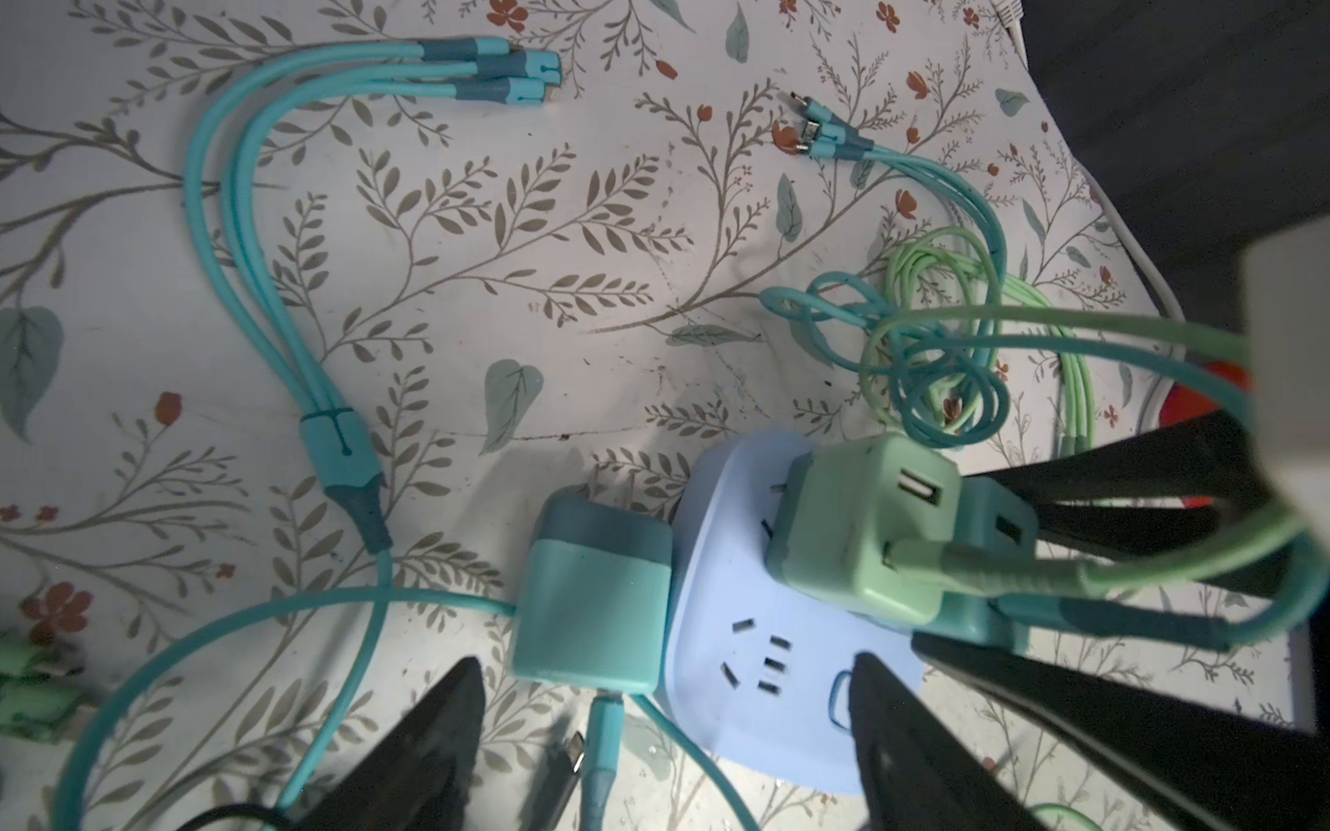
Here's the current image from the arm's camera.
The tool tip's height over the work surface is 3 inches.
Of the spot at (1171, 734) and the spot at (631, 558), the spot at (1171, 734) is higher.
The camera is 7 inches above the work surface.
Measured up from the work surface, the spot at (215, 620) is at 0 inches.
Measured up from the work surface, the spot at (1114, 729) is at 4 inches.
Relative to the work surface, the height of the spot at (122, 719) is 0 inches.
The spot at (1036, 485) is 3 inches above the work surface.
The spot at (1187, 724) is 4 inches above the work surface.
